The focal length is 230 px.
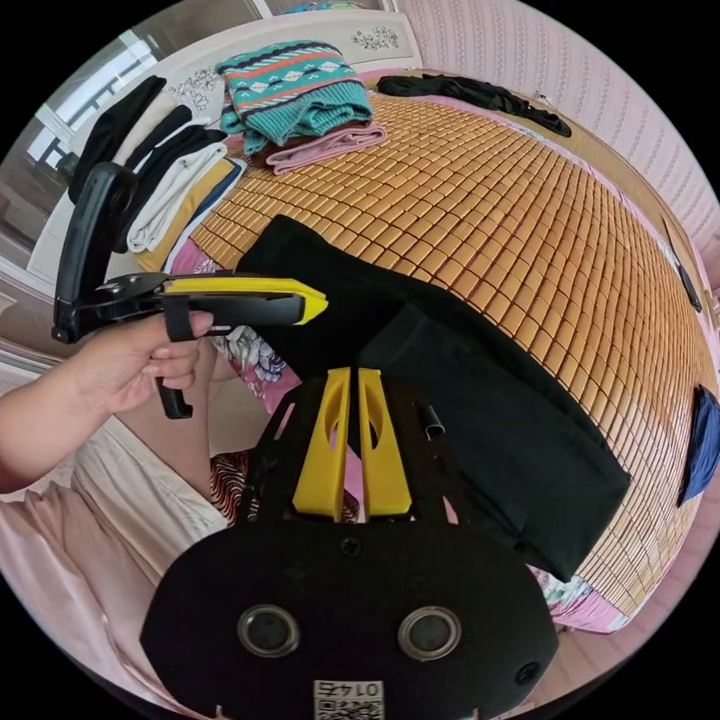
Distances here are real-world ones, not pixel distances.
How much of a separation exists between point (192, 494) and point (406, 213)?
22.31 inches

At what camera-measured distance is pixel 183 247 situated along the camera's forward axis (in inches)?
16.30

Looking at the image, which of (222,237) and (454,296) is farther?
(222,237)

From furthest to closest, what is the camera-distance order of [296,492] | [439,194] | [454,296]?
[439,194], [454,296], [296,492]

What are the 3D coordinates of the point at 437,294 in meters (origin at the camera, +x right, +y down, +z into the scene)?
(0.091, -0.077, 0.251)

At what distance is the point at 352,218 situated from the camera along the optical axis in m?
0.34

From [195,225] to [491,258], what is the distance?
0.64 m

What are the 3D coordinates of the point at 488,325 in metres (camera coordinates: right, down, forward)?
(0.149, -0.041, 0.236)

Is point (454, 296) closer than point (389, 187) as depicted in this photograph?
Yes

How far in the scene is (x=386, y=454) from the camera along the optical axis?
7.3cm

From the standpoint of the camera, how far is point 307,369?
272 mm

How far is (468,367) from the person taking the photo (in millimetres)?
227

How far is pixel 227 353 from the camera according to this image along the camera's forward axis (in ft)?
1.13

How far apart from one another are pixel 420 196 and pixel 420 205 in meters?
0.03

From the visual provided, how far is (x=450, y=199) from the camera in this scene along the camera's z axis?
32.9cm

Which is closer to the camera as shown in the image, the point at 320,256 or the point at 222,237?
the point at 320,256

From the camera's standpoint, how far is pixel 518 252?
0.957 ft

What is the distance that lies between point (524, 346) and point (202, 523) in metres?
0.53

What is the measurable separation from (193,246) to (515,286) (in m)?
0.65

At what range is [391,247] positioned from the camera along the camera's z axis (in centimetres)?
31.1

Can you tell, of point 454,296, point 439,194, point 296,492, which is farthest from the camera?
point 439,194

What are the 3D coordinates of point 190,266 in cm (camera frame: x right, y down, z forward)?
(-37.5, -21.4, 39.1)

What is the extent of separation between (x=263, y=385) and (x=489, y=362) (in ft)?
0.97
